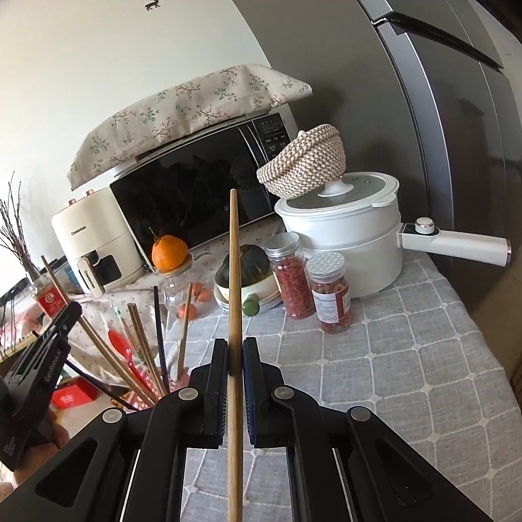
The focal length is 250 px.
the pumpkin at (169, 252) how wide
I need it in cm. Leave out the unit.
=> 7.2
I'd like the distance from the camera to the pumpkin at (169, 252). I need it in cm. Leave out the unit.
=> 48.2
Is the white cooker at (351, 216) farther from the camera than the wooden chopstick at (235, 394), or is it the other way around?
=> white cooker
